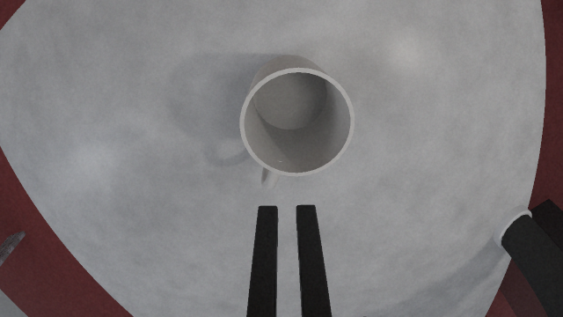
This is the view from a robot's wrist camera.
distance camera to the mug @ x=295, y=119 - 0.273 m
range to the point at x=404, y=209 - 0.337 m
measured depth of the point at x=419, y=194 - 0.327 m
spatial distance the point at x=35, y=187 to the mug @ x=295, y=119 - 0.418 m
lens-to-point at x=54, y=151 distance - 0.283 m
